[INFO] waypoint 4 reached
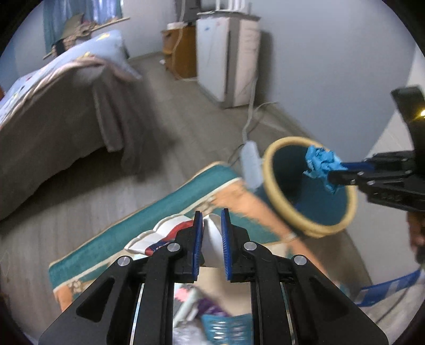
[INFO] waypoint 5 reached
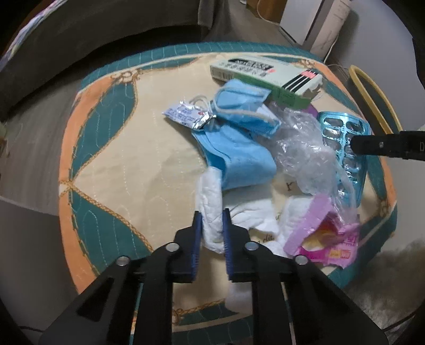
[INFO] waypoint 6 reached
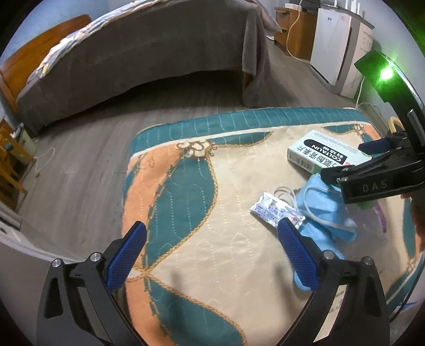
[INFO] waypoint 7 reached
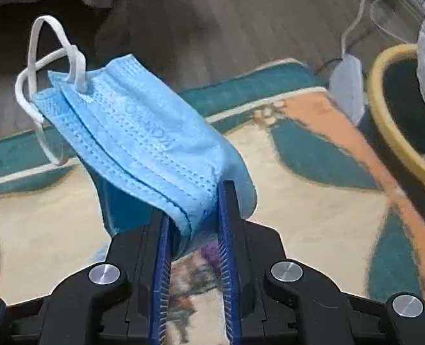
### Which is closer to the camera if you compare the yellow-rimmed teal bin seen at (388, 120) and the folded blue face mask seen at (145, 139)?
The folded blue face mask.

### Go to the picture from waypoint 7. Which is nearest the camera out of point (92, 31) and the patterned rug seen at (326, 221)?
The patterned rug seen at (326, 221).

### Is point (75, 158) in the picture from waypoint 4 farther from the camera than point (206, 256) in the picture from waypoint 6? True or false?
True.

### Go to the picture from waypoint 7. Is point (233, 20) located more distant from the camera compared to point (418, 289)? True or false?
True.

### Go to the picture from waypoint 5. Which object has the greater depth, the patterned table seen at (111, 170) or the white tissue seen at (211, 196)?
The patterned table.

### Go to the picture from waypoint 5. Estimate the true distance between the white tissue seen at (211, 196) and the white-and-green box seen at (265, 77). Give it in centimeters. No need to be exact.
13cm.

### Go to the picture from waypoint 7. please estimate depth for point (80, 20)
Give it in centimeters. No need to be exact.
86cm.

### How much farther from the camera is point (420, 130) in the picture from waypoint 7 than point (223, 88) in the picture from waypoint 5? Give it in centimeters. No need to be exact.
44cm.

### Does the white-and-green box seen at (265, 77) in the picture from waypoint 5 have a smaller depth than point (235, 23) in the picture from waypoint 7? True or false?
True.

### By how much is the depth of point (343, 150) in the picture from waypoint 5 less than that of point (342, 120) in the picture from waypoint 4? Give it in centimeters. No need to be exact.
39cm.

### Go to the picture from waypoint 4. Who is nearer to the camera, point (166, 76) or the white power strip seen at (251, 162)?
The white power strip seen at (251, 162).

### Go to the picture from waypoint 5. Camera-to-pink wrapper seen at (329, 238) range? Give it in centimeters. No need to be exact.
11cm.

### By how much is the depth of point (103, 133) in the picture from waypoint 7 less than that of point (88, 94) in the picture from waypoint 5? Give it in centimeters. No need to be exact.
4cm.

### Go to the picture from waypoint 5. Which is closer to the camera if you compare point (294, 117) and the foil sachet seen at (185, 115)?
Point (294, 117).

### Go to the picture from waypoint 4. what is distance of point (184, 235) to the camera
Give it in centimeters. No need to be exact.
9cm.

